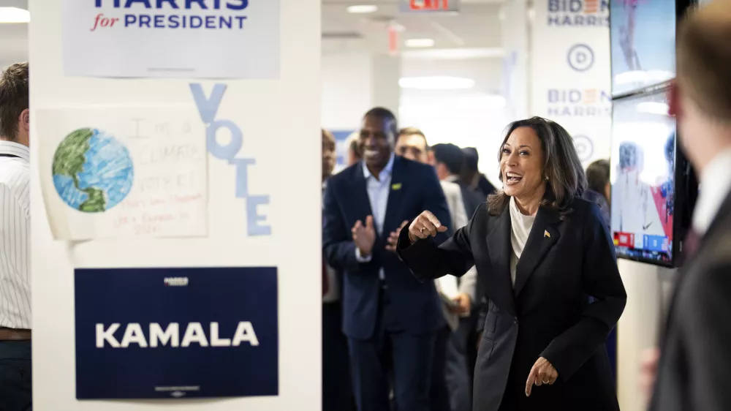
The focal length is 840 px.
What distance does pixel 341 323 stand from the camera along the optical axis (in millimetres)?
4770

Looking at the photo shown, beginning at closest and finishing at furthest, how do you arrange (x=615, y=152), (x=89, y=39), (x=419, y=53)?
(x=89, y=39), (x=615, y=152), (x=419, y=53)

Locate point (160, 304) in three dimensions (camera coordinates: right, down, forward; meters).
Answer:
(-0.67, 0.32, 2.74)

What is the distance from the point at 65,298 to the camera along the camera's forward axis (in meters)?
2.71

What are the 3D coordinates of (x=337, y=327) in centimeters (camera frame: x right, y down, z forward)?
(-16, 70, 478)

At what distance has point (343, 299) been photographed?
4.47 m

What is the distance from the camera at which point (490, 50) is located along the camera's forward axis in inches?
607

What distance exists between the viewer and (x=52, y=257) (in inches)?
106

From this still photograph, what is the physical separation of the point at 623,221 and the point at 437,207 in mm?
889

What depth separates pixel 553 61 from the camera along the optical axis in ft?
25.7

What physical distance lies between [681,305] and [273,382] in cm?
182

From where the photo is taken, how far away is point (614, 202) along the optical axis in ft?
13.2

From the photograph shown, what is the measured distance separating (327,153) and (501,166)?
2.38 meters

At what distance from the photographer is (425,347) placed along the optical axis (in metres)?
4.09

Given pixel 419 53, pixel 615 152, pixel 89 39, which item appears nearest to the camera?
pixel 89 39

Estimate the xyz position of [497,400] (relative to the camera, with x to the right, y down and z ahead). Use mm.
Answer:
(463, 683, 2932)

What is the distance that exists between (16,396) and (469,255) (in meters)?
1.72

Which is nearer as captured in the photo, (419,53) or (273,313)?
(273,313)

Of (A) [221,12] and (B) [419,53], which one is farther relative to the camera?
(B) [419,53]

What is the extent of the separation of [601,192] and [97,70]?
3310 mm

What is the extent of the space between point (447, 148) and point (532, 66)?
7.26 feet

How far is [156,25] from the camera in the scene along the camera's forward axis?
270 cm
